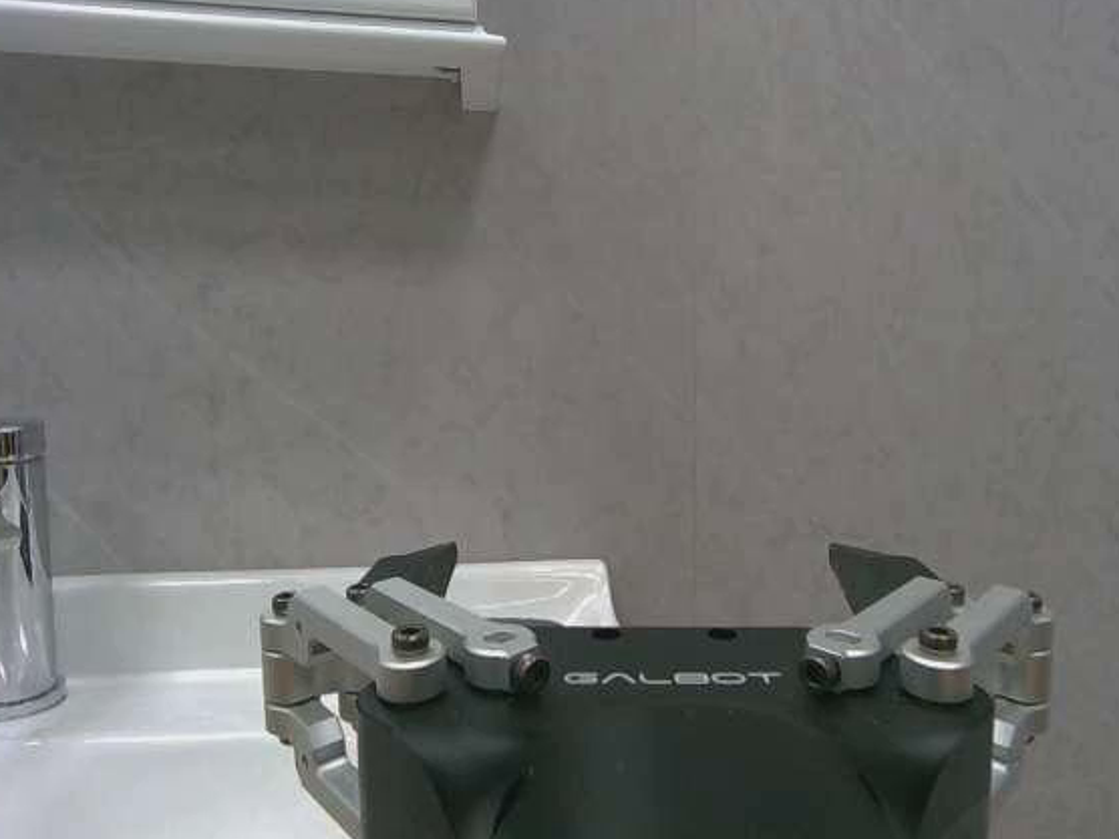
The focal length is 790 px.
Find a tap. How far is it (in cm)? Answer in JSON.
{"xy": [19, 683], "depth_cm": 51.2}
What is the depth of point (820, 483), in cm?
69.2
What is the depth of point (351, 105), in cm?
61.6
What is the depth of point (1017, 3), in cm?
70.2
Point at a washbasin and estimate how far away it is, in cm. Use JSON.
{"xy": [157, 759], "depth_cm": 48.5}
